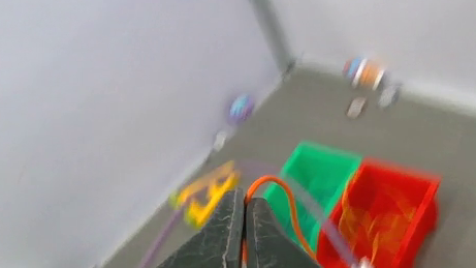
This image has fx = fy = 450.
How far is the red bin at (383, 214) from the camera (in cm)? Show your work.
True size ≈ 14.8 cm
Edges: (363, 257), (409, 169)
Apparent size = sqrt((409 - 363)^2 + (257 - 169)^2) = 99 px
Depth = focal length * true size / apparent size = 450 * 14.8 / 99 = 67.3 cm
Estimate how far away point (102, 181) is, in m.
0.890
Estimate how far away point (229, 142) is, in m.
0.975
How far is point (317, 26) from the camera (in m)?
0.938
